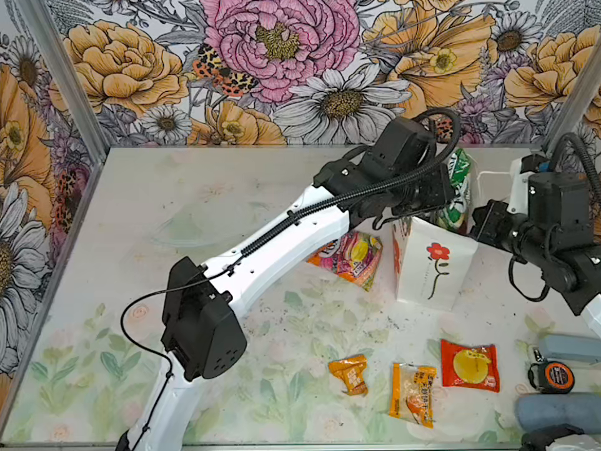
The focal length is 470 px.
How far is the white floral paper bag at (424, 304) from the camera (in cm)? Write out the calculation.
Edge pixels: (397, 300), (451, 308)
Physical size ~ 10.4 cm
Apparent size = sqrt((451 - 397)**2 + (308 - 300)**2) = 55 px
Depth = focal length * physical size / apparent size = 470 * 10.4 / 55 = 88.9 cm
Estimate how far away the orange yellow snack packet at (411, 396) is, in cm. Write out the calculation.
Edge pixels: (388, 395), (434, 396)
Physical size ~ 7.9 cm
Apparent size = sqrt((434 - 388)**2 + (396 - 395)**2) = 46 px
Depth = focal length * physical size / apparent size = 470 * 7.9 / 46 = 80.7 cm
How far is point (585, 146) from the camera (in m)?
1.145
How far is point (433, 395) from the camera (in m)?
0.840
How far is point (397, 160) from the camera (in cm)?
61.4
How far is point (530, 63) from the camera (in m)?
1.088
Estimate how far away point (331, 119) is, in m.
1.203
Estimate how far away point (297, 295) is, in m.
0.967
